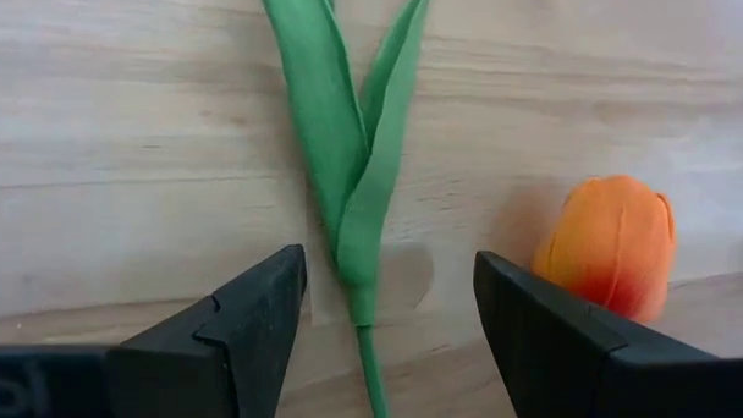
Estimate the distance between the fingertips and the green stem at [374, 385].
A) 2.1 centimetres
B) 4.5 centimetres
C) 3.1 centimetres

C

